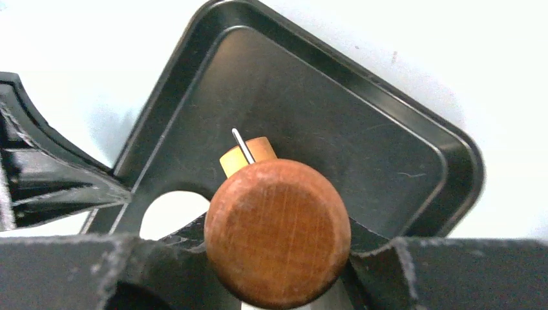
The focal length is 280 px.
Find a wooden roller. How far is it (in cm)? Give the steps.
Location: (276, 229)
Opposite edges: (230, 291), (311, 168)
Span in the image = sqrt((311 - 230)^2 + (291 - 168)^2) = 147 px
Physical span: about 3.6 cm
Depth = focal length * physical span / span in the image = 280 * 3.6 / 147 = 6.9 cm
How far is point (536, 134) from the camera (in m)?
0.194
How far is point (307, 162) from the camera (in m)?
0.226
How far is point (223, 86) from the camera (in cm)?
23.2
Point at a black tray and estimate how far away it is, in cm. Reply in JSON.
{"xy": [254, 77], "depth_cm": 22.6}
